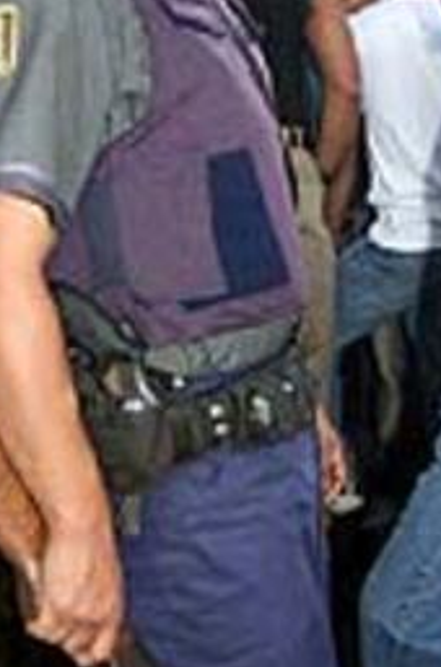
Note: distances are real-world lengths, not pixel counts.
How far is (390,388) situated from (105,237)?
263cm

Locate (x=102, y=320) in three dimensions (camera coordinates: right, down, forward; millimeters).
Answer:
(-157, -17, 1747)

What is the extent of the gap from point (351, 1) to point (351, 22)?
0.42 metres

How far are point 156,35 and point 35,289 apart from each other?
383 mm

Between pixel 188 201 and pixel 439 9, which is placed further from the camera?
pixel 439 9

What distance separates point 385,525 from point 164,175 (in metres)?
2.60

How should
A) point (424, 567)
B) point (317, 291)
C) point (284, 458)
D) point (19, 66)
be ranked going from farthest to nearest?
point (317, 291), point (424, 567), point (284, 458), point (19, 66)

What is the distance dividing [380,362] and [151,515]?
2.50 m

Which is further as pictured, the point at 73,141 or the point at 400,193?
the point at 400,193

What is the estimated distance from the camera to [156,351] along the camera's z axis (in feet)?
5.75

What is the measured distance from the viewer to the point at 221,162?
5.69 ft

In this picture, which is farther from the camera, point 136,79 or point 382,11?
point 382,11

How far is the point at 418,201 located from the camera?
3.62 m

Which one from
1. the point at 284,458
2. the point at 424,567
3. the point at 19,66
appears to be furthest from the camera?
the point at 424,567

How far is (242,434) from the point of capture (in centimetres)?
181

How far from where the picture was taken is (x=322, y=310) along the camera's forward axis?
11.0 ft

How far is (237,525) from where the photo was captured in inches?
71.3

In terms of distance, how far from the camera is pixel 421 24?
3656 millimetres

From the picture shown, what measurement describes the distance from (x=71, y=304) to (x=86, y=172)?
209 mm

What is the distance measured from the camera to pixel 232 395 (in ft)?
5.89

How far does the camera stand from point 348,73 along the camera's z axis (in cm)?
363

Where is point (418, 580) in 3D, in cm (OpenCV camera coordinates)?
(37, 46, 240)

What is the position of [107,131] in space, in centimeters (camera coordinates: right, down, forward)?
(-14, -25, 164)
